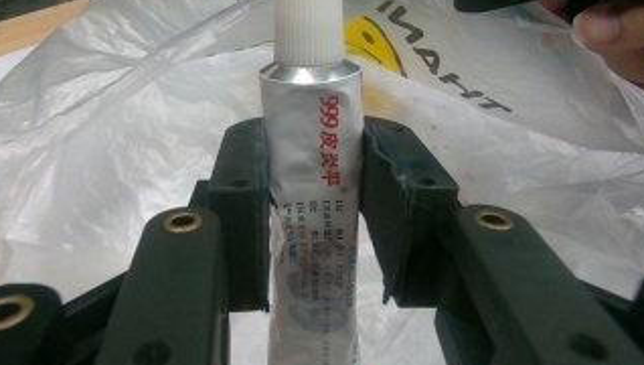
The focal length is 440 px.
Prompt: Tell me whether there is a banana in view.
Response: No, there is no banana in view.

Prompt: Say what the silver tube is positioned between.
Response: The silver tube is between the two dark jaws of the gripper.

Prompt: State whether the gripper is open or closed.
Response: The gripper is closed on the tube.

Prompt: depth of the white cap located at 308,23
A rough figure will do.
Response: About 0.08 m.

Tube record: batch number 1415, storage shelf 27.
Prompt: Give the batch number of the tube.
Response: Batch number 1415.

